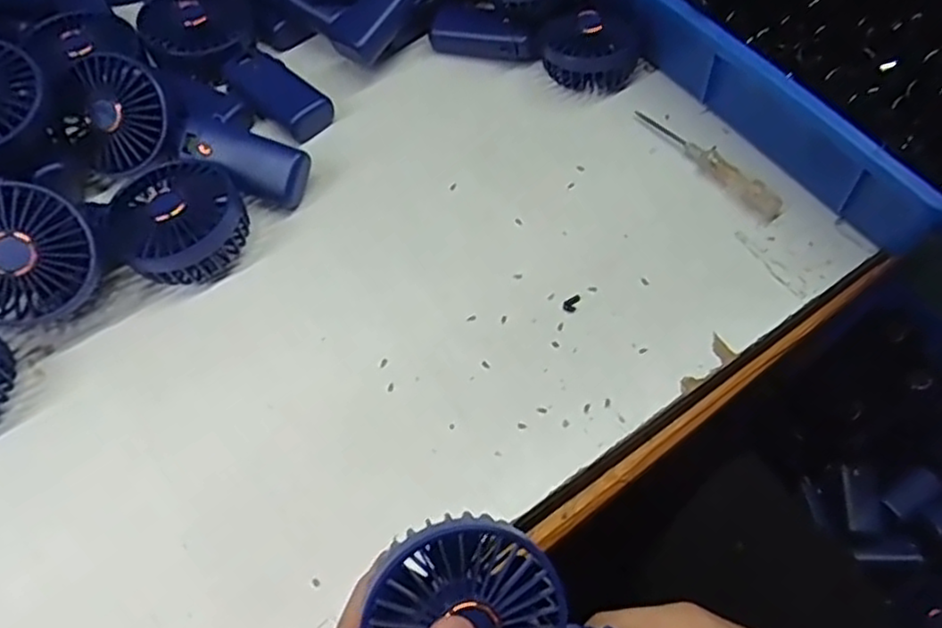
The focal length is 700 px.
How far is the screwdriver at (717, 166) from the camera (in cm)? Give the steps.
Edge pixels: (636, 110), (772, 221)
True span across the line of sight ≈ 13.8 cm
Apparent span = √((772 - 636)² + (221 - 110)²) = 176 px
Distance from the camera = focal length · true span / apparent span = 700 · 13.8 / 176 = 54.9 cm
